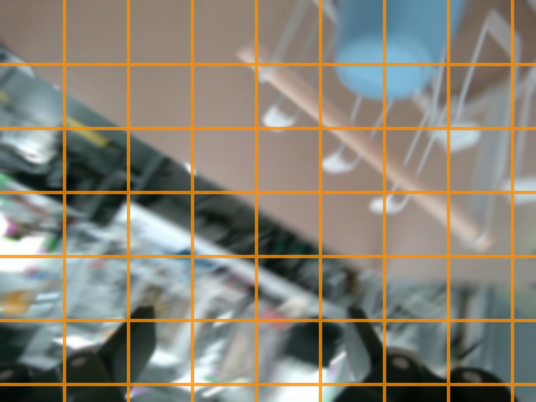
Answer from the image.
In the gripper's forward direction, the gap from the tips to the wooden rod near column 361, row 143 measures 6 centimeters.
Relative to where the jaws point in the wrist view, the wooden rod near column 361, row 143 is 10 centimeters up.
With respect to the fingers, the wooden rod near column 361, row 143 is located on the right.
